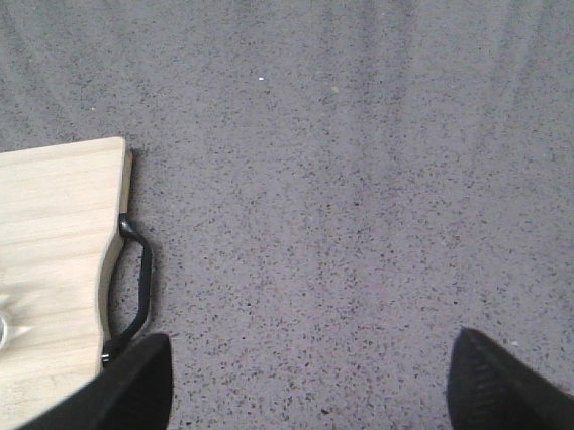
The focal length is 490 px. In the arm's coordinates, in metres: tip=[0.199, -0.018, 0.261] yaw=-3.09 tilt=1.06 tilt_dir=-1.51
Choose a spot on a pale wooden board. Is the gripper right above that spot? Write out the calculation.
Pale wooden board: pixel (59, 197)
Where the gripper would land: below the image
Gap right in the image ≈ -0.183 m
Gap up in the image ≈ 0.198 m
Image right, in the arm's axes = (cos(yaw), sin(yaw)) = (cos(-3.09), sin(-3.09)) = (-0.999, -0.052)
Image up, in the arm's axes = (-sin(yaw), cos(yaw)) = (0.052, -0.999)
Move = gap right * image right + gap up * image up = -0.183 * (-0.999, -0.052) + 0.198 * (0.052, -0.999) = (0.193, -0.188) m
Target = tip + move = (0.199, -0.018) + (0.193, -0.188) = (0.392, -0.206) m
Length of the move = sqrt(0.193^2 + (-0.188)^2) = 0.269 m
Lined up (within 0.02 m)? 0.269 >= 0.02, so no
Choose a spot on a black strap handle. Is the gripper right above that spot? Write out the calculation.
Black strap handle: pixel (113, 347)
Where the gripper would land: below the image
Gap right in the image ≈ -0.119 m
Gap up in the image ≈ 0.082 m
Image right, in the arm's axes = (cos(yaw), sin(yaw)) = (cos(-3.09), sin(-3.09)) = (-0.999, -0.052)
Image up, in the arm's axes = (-sin(yaw), cos(yaw)) = (0.052, -0.999)
Move = gap right * image right + gap up * image up = -0.119 * (-0.999, -0.052) + 0.082 * (0.052, -0.999) = (0.123, -0.076) m
Target = tip + move = (0.199, -0.018) + (0.123, -0.076) = (0.322, -0.094) m
Length of the move = sqrt(0.123^2 + (-0.076)^2) = 0.145 m
Lined up (within 0.02 m)? 0.145 >= 0.02, so no
